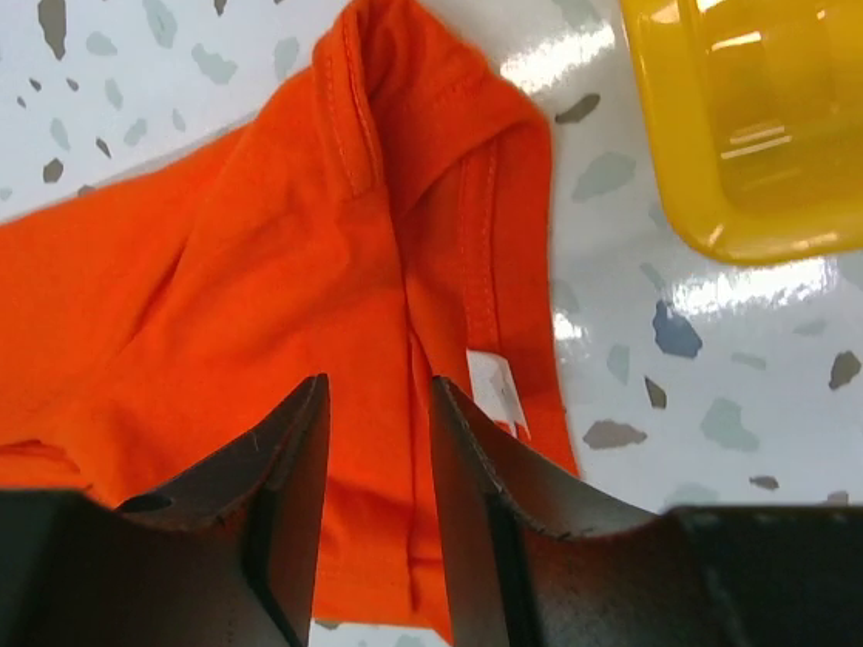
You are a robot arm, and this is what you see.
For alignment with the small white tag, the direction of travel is right.
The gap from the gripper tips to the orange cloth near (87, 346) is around 7.3 inches.
